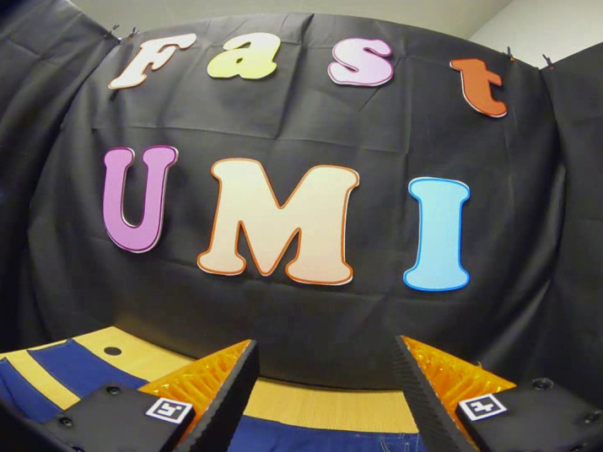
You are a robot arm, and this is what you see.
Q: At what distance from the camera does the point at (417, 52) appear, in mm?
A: That's 599 millimetres.
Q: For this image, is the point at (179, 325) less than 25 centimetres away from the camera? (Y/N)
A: N
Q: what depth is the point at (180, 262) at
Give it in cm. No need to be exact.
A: The point at (180, 262) sits about 61 centimetres away.
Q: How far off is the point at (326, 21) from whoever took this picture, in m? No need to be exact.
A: Close to 0.63 metres.
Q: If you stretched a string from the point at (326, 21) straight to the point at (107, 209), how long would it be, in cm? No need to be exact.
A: About 94 centimetres apart.
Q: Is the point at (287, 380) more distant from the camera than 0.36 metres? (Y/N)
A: Y
